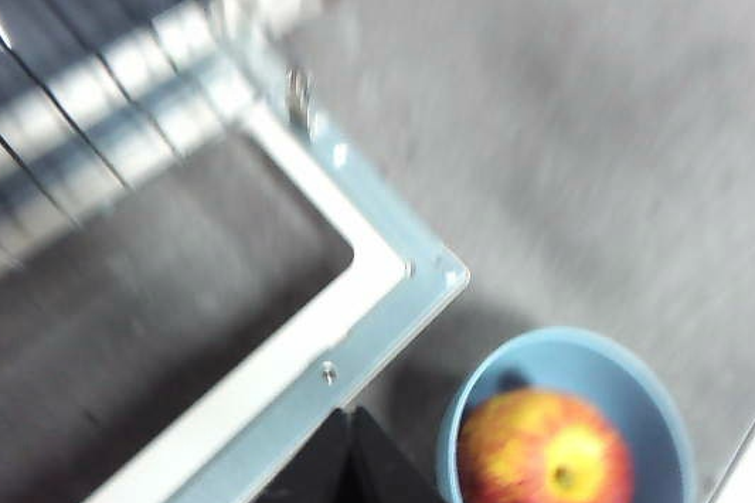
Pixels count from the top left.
Along the direction of approach, how far does the blue bowl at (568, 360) lie ahead of the tips? [inches] ~6.9 in
Do we move right or left to line up with the blue bowl? right
